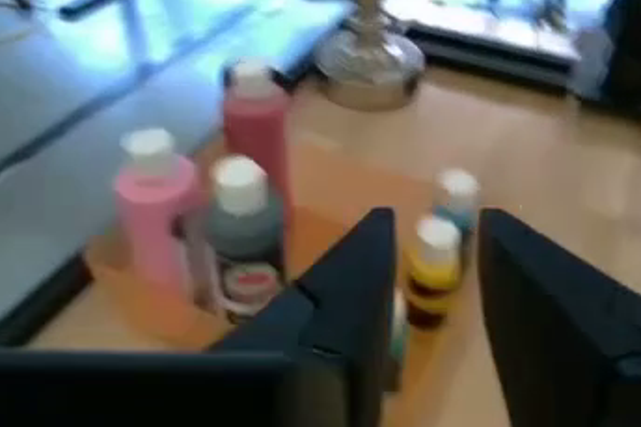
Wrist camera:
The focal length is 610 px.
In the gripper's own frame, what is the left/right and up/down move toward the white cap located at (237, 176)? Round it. The gripper should go 9 cm to the left and 9 cm down.
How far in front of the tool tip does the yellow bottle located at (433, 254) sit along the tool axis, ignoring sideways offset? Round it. Still 25 cm.
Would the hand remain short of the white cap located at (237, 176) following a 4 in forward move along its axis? Yep
